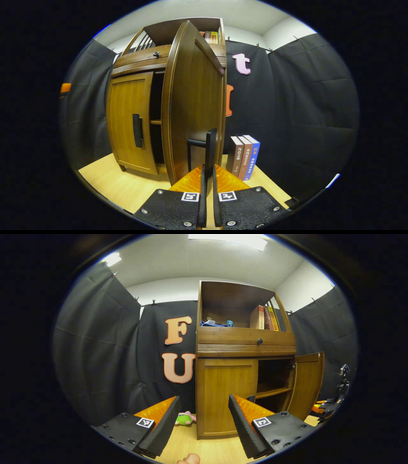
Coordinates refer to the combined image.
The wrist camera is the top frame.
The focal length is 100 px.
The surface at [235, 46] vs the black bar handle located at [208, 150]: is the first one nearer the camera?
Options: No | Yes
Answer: No
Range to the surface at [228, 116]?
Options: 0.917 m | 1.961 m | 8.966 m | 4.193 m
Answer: 0.917 m
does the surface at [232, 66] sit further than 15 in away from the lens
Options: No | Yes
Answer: Yes
